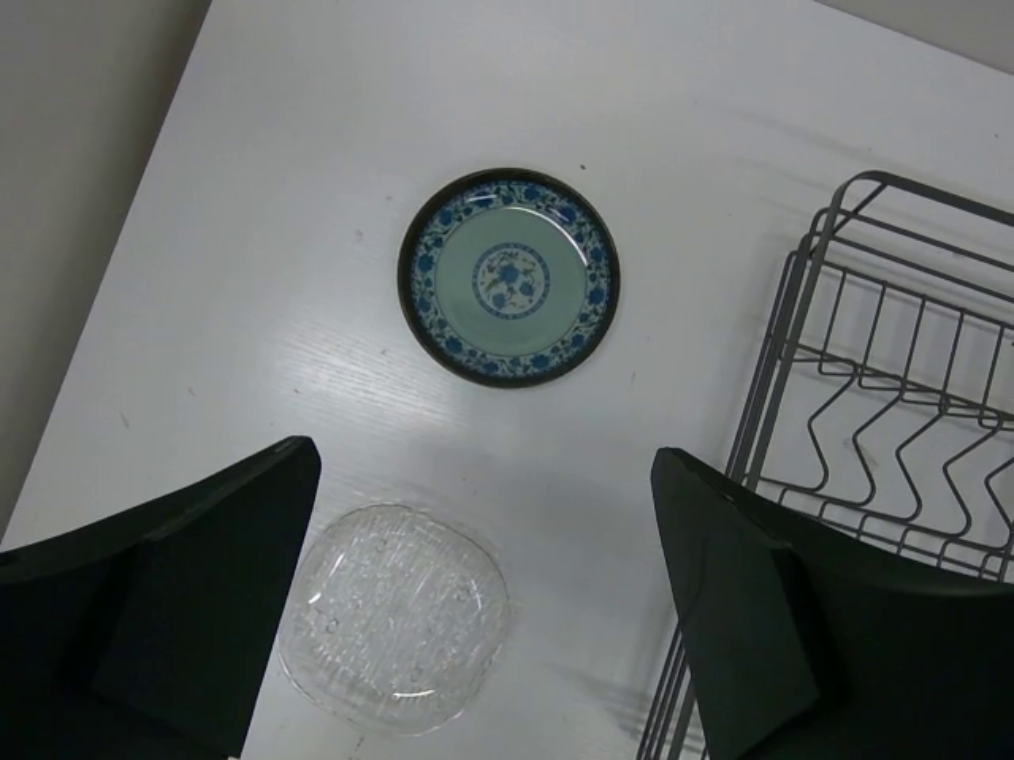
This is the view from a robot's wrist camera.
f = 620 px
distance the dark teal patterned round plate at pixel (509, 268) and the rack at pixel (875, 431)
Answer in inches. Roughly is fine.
11 in
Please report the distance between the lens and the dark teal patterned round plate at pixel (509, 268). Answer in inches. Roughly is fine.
17 in
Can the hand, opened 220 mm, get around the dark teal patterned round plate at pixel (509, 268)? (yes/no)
yes
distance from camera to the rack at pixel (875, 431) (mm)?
446 mm
